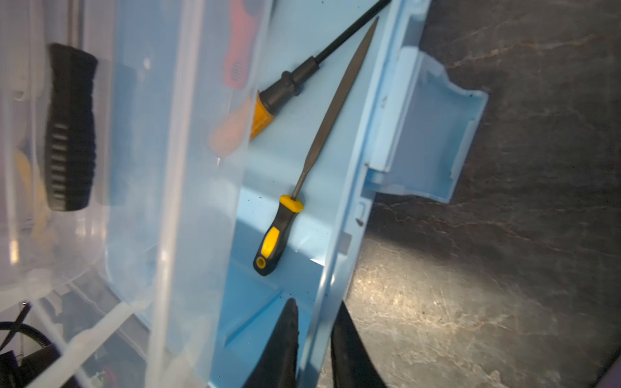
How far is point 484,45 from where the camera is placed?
4.32 inches

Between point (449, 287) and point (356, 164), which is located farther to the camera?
point (449, 287)

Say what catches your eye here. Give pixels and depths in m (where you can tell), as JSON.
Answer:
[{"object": "hanging latch", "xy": [426, 134]}, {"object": "file", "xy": [332, 110], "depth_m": 0.136}]

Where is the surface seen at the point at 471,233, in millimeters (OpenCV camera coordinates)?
(88, 23, 119)

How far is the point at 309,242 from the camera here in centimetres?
15.6

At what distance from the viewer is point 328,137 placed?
0.141 metres

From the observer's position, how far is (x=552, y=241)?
106 millimetres

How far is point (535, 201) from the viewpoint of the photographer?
10.8 centimetres

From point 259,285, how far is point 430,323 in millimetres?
119

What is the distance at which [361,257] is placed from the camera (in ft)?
0.475

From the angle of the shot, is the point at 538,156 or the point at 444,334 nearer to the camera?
the point at 538,156

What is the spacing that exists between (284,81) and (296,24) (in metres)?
0.037

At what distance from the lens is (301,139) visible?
5.83 inches

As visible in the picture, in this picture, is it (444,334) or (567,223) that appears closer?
(567,223)

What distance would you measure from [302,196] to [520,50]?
0.444ft

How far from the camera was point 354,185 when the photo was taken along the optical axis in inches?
2.53

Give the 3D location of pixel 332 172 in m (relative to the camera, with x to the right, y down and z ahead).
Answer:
(0.014, -0.011, 0.143)

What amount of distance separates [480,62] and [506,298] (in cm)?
11.6
